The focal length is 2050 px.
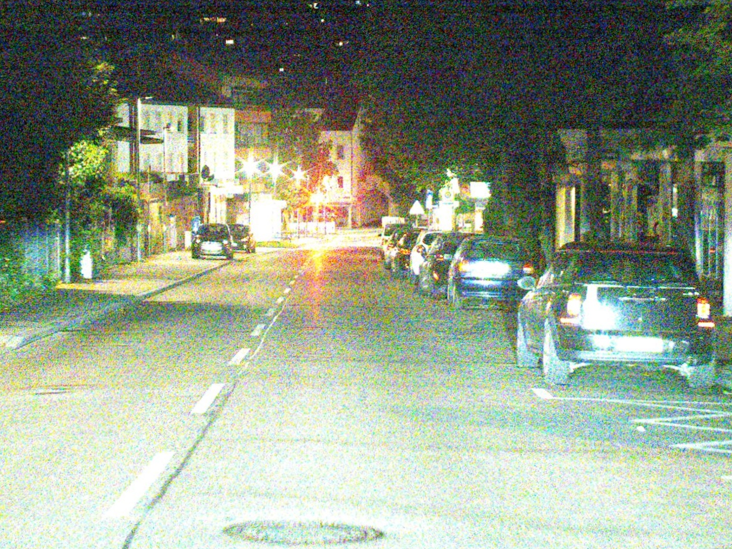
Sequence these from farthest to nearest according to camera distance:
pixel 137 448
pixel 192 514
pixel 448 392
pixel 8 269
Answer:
1. pixel 8 269
2. pixel 448 392
3. pixel 137 448
4. pixel 192 514

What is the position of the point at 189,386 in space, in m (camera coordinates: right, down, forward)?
(-1.70, 1.08, 19.79)

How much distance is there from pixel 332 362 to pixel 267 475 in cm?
1097

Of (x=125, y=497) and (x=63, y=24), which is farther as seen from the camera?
(x=63, y=24)

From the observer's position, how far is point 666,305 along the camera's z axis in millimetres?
20119

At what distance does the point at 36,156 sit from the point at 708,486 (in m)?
25.8

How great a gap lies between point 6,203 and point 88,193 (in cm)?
1405

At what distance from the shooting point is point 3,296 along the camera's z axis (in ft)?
110

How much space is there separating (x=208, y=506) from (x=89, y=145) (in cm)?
3195

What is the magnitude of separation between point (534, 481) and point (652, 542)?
2.44 meters

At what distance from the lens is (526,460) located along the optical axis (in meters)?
13.7

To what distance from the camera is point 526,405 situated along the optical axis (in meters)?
18.3

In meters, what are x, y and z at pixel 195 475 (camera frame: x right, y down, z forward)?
(-1.03, 1.21, 12.46)

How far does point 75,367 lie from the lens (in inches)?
908

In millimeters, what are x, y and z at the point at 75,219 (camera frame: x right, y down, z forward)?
(-7143, -1344, 50298)

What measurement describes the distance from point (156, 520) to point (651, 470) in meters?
4.12

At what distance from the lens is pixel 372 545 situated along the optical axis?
32.2ft

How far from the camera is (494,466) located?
1337 cm

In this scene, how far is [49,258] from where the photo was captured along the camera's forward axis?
42.5m

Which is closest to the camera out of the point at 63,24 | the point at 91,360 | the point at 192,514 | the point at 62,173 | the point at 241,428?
the point at 192,514

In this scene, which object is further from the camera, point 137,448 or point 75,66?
point 75,66

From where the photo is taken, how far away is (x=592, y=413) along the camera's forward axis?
695 inches

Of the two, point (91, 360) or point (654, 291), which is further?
point (91, 360)
